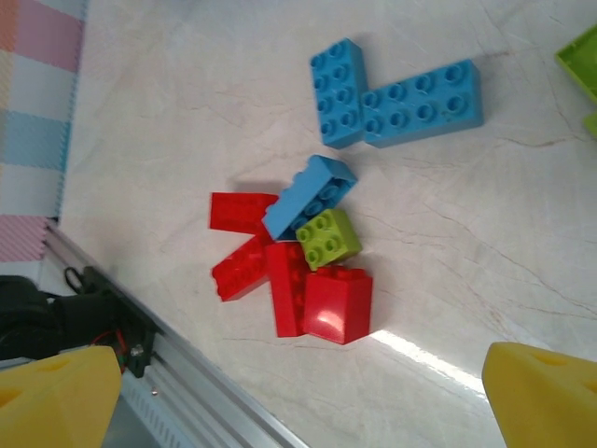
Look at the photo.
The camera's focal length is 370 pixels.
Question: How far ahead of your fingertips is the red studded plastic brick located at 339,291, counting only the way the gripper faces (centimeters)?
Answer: 11 cm

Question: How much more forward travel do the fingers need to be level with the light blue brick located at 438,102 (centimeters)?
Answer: 14 cm

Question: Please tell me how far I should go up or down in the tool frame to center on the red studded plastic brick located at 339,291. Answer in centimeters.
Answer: down by 6 cm

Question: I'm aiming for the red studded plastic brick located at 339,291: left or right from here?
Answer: right

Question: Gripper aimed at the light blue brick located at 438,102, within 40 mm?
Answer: no

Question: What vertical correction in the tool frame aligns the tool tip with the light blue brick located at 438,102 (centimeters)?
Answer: up by 5 cm

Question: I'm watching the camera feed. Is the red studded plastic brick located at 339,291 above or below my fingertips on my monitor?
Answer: above

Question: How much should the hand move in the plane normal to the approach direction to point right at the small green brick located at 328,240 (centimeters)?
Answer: right by 2 cm, down by 4 cm

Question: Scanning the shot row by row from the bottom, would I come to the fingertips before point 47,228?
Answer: yes

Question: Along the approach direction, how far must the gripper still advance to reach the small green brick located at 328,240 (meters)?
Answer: 0.14 m

